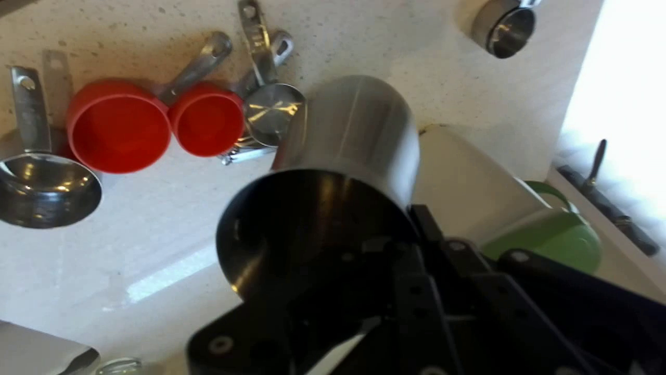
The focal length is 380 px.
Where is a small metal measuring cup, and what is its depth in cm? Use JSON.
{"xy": [505, 21], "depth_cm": 38.1}
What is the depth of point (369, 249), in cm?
13.1
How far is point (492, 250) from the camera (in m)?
0.362
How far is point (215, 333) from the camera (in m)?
0.088
